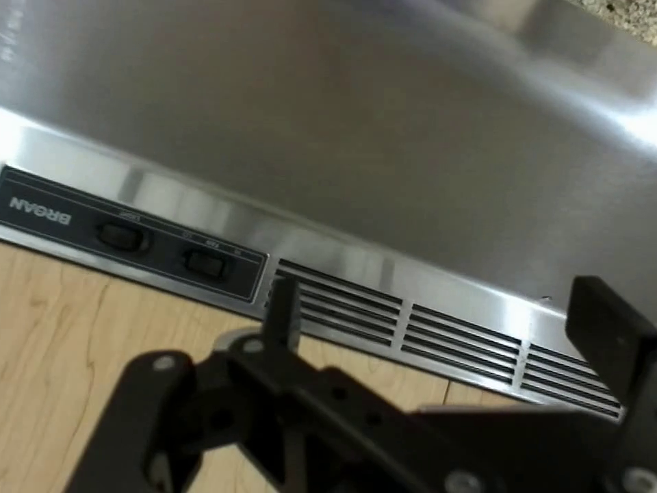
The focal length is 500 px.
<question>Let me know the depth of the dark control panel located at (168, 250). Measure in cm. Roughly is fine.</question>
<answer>29 cm</answer>
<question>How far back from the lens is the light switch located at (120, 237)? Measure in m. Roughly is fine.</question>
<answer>0.28 m</answer>
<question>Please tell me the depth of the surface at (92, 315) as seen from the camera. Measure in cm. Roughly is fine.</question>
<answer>28 cm</answer>
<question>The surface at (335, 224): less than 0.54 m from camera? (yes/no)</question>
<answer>yes</answer>
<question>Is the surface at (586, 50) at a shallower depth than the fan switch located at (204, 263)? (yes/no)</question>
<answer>yes</answer>
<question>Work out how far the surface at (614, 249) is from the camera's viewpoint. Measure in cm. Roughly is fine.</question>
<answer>26 cm</answer>
